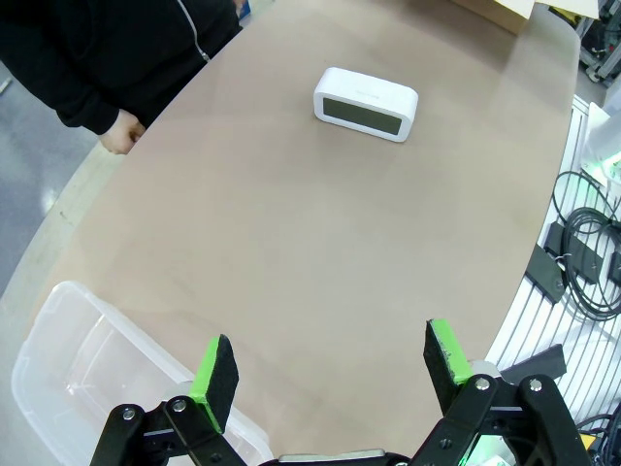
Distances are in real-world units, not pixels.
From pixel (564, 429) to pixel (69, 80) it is 26.8 inches.
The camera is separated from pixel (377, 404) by 15.4 inches.
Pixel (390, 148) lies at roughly 18.9 inches from the camera.
